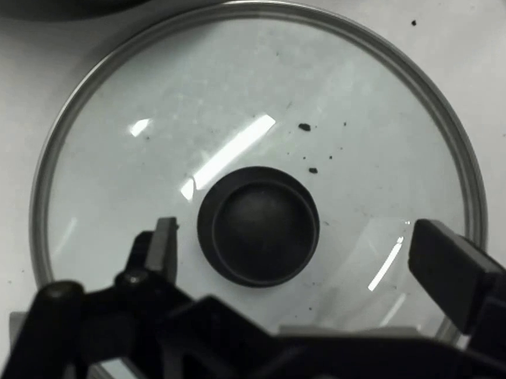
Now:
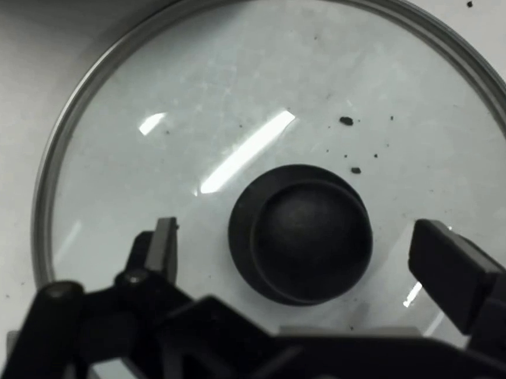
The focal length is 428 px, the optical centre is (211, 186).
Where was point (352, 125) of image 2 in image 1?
[310, 131]
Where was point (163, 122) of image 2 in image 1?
[145, 129]
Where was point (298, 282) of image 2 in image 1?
[251, 266]
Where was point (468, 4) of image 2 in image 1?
[413, 23]
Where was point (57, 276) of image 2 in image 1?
[55, 270]
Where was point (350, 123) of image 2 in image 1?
[308, 129]
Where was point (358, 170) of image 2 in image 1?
[315, 170]
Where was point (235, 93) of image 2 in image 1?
[207, 103]
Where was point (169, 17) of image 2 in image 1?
[149, 37]
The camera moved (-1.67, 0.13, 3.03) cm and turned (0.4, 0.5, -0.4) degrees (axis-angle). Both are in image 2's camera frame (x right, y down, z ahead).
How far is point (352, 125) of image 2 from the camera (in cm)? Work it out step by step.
Match in image 1: (310, 131)
Lens distortion: small
Corrected for the turn = (310, 131) rotated by (-0.4, -0.5, 0.4) degrees = (306, 135)
Shift in x = 306 - 352 = -46 px
Pixels from centre = 306 - 211 = 95 px
Depth = (focal length * move right - pixels from centre * move ahead) / shift = (428 * (-1.67) - 95 * 3.03) / (-46) = (-714.76 - 287.85) / (-46) = -1002.61 / (-46) = 21.8 cm
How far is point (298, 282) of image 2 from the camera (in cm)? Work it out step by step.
Match in image 1: (251, 266)
Lens distortion: small
Corrected for the turn = (251, 266) rotated by (-0.4, -0.5, 0.4) degrees = (247, 269)
Shift in x = 247 - 298 = -51 px
Pixels from centre = 247 - 211 = 36 px
Depth = (focal length * move right - pixels from centre * move ahead) / shift = (428 * (-1.67) - 36 * 3.03) / (-51) = (-714.76 - 109.08) / (-51) = -823.84 / (-51) = 16.2 cm
